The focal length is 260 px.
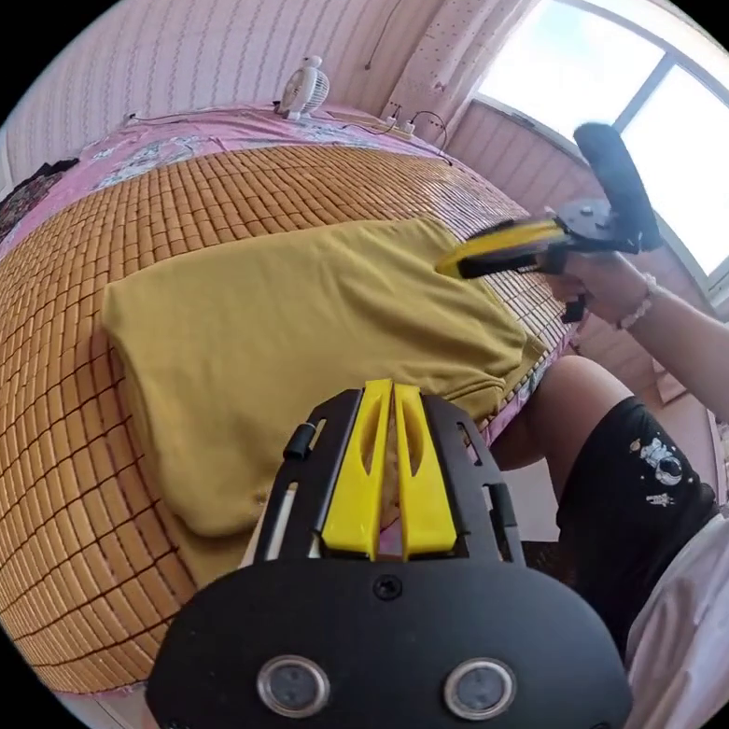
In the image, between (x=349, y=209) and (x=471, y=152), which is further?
(x=471, y=152)

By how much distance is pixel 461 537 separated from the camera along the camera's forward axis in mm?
56

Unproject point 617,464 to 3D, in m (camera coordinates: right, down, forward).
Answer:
(0.319, 0.124, 0.217)

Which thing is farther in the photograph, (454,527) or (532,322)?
(532,322)

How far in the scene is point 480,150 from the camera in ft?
4.44

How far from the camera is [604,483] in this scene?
0.733 feet

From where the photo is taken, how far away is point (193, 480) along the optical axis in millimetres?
185

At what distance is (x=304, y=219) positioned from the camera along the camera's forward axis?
0.41 metres

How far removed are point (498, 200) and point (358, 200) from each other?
0.75 metres

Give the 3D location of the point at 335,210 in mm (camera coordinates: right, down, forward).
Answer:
(-61, -292, 454)

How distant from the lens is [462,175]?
922 millimetres

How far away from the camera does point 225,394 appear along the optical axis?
0.757 ft

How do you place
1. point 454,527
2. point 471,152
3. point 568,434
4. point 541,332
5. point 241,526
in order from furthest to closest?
point 471,152 → point 541,332 → point 568,434 → point 241,526 → point 454,527

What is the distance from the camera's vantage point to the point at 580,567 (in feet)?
0.65

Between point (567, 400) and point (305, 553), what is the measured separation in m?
0.46

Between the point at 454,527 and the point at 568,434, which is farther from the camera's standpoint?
the point at 568,434

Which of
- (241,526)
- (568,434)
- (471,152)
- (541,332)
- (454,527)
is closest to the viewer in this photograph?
(454,527)

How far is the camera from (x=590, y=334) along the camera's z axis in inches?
54.44

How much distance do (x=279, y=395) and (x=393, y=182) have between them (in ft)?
2.21

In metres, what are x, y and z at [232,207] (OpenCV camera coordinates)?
(-0.239, -0.277, 0.393)

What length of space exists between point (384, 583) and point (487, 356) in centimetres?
33.1

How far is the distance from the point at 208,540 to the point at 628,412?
52.4cm

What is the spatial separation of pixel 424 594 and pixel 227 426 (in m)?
0.22
